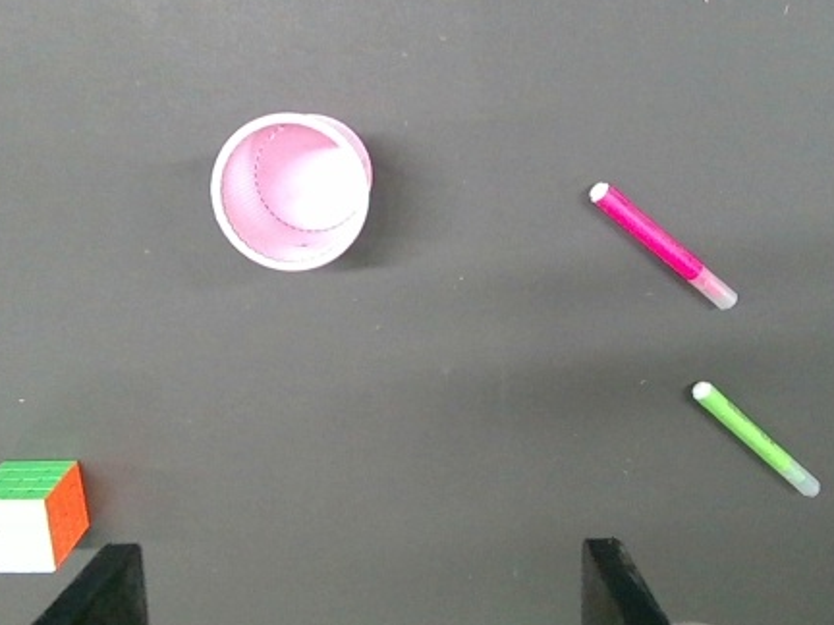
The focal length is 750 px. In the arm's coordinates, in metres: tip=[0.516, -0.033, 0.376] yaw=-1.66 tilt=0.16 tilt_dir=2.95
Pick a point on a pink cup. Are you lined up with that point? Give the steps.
Pink cup: at (294, 190)
Going straight down, the gripper lands at: (407, 262)
Gap right in the image ≈ -0.076 m
Gap up in the image ≈ 0.052 m
Image right, in the arm's axes = (cos(yaw), sin(yaw)) = (cos(-1.66), sin(-1.66)) = (-0.089, -0.996)
Image up, in the arm's axes = (-sin(yaw), cos(yaw)) = (0.996, -0.089)
Move = gap right × image right + gap up × image up = -0.076 × (-0.089, -0.996) + 0.052 × (0.996, -0.089) = (0.059, 0.071) m
Goal = tip + move = (0.516, -0.033) + (0.059, 0.071) = (0.575, 0.038) m
Distance to move = √(0.059² + 0.071²) = 0.092 m
Lined up (within 0.02 m)? 0.092 ≥ 0.02, so no
